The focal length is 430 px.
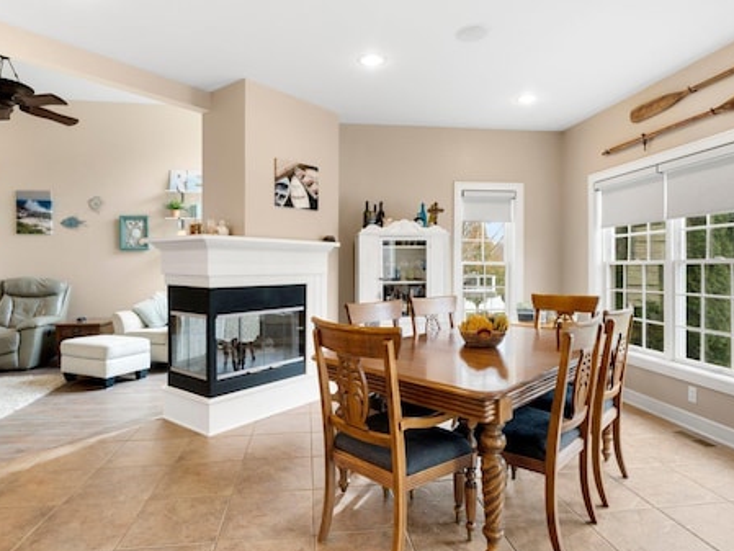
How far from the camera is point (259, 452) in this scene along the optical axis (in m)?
2.91

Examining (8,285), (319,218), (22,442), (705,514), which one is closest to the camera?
(705,514)

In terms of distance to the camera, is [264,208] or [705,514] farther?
[264,208]

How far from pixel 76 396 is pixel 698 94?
5803 mm

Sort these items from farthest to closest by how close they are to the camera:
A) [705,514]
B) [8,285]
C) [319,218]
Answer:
[8,285], [319,218], [705,514]

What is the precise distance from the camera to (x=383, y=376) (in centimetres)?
176

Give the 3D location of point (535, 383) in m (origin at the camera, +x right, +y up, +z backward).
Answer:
(0.72, -0.46, -1.85)

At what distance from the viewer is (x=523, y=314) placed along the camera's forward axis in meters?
4.19

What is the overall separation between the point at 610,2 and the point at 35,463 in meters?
4.42

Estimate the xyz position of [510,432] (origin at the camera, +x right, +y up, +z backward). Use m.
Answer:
(0.65, -0.71, -1.96)

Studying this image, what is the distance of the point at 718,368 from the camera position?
3097 mm

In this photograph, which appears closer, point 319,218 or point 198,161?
point 319,218

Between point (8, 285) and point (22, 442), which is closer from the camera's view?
point (22, 442)

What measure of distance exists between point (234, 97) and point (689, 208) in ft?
12.0

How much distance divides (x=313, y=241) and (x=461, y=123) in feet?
6.74

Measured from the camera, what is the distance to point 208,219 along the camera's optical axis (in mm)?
3637

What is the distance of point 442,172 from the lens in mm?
4622

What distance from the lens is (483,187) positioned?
15.2 ft

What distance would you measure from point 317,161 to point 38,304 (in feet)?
13.4

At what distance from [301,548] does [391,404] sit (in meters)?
0.85

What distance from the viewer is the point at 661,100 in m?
3.34

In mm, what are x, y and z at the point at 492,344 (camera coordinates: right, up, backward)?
(705, -382, -2411)

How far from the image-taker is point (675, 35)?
2.74 m
